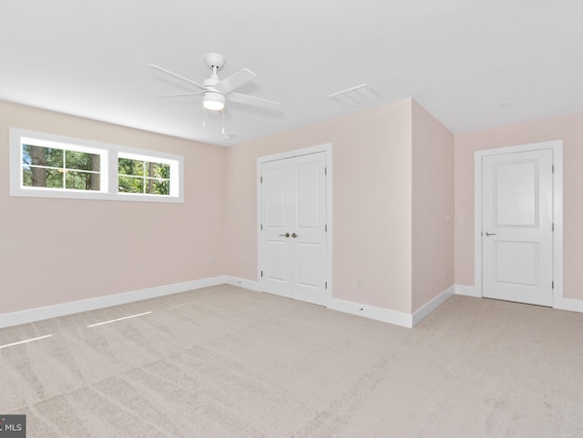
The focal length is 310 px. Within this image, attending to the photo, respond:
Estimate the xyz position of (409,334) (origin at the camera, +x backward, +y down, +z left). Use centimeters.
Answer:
(-322, 120, -122)

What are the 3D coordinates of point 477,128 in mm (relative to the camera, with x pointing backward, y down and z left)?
(-4642, -1339, -2768)

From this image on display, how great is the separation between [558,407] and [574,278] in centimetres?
285

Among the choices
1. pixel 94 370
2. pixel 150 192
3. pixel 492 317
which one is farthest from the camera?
pixel 150 192

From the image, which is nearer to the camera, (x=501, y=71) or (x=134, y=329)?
(x=501, y=71)

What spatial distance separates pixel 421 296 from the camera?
12.3 ft

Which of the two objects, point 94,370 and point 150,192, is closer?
point 94,370

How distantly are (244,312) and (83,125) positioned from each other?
3.26 metres

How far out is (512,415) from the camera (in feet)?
6.32

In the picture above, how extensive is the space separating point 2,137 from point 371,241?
4.46 metres

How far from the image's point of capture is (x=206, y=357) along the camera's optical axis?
8.81ft

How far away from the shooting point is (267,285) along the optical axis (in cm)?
502

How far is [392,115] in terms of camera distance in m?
3.60

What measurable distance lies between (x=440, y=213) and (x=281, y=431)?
360 cm

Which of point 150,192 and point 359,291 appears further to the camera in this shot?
point 150,192

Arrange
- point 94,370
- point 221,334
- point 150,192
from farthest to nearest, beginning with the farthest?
point 150,192 → point 221,334 → point 94,370

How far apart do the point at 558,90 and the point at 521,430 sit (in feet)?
10.8

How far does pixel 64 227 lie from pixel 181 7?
325 centimetres

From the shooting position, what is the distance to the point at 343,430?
1.78 m

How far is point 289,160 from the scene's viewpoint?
4728mm

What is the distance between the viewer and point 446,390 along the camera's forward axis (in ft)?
7.21

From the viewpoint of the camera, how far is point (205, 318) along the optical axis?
3.71m

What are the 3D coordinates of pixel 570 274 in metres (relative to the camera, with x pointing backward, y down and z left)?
(-4.08, 0.72, -3.60)
